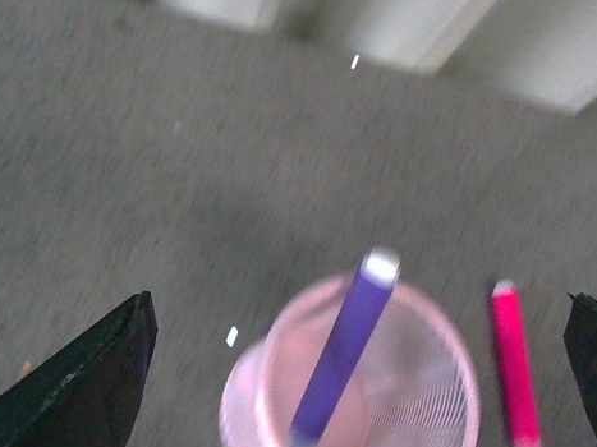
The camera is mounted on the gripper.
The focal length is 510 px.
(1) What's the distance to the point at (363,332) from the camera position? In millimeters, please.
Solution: 185 mm.
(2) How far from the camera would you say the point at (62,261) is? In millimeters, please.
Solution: 266 mm.
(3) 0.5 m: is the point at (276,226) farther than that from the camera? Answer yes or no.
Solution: No.
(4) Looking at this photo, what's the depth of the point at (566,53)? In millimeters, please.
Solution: 410 mm.
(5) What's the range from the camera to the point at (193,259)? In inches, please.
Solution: 11.4 in.
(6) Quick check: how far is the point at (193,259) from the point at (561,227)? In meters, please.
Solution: 0.288 m.
